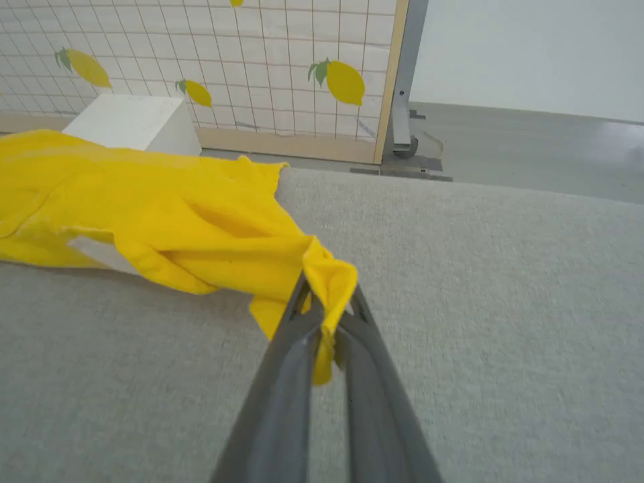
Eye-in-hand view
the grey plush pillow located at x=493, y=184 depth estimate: not found
depth at the spot at x=353, y=19: 586 mm
lemon-patterned screen in view: yes
pixel of the white box: x=131, y=121
